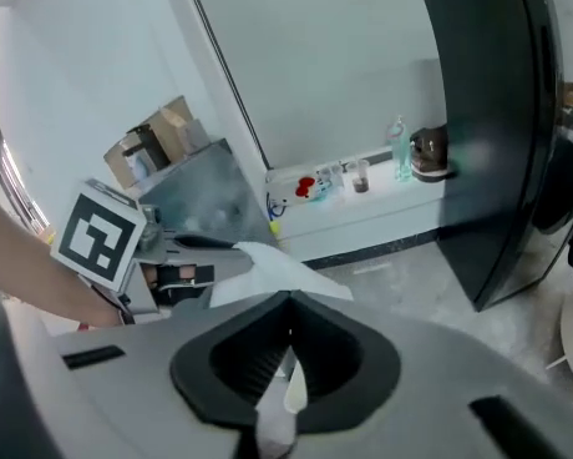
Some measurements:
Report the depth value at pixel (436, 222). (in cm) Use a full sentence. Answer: Measured from the camera, pixel (436, 222) is 79.1 cm away.
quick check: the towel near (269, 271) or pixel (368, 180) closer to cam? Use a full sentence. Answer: Of the two, the towel near (269, 271) and pixel (368, 180), the one nearest the camera is the towel near (269, 271).
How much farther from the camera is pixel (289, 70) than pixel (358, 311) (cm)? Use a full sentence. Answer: Along the depth axis, pixel (289, 70) lies beyond pixel (358, 311) by 51.9 cm.
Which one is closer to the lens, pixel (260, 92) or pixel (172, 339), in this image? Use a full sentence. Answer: Between pixel (260, 92) and pixel (172, 339), the one that comes first in depth is pixel (172, 339).
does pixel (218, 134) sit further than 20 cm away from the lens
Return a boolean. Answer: True
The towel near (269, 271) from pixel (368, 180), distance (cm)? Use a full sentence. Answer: The distance separating the towel near (269, 271) and pixel (368, 180) is roughly 77.9 cm.
